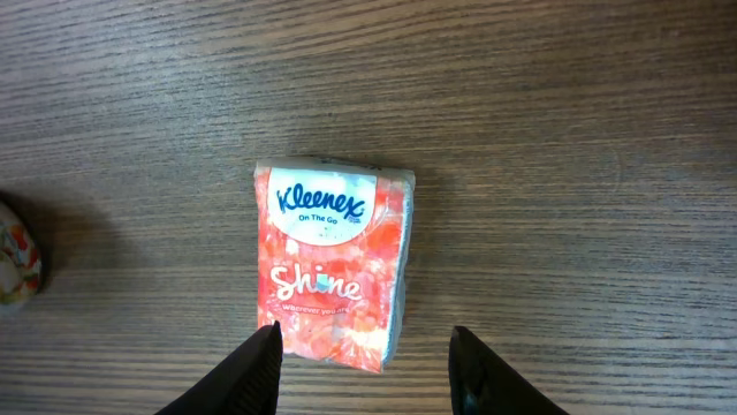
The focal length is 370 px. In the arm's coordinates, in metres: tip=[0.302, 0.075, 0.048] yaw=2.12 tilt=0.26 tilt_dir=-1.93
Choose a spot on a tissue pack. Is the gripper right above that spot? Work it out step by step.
Tissue pack: at (334, 264)
Going straight down, the gripper lands at: (380, 286)
Error right in the picture ≈ -0.016 m
Error up in the picture ≈ 0.007 m
Picture right, in the arm's axes = (cos(yaw), sin(yaw)) = (cos(2.12), sin(2.12)) = (-0.522, 0.853)
Picture up, in the arm's axes = (-sin(yaw), cos(yaw)) = (-0.853, -0.522)
Move = error right · picture right + error up · picture up = -0.016 · (-0.522, 0.853) + 0.007 · (-0.853, -0.522) = (0.002, -0.017) m
Goal = tip + move = (0.302, 0.075) + (0.002, -0.017) = (0.304, 0.058) m
Length of the move = √(0.002² + (-0.017)²) = 0.017 m
Lined up (within 0.02 m)? 0.017 < 0.02, so yes
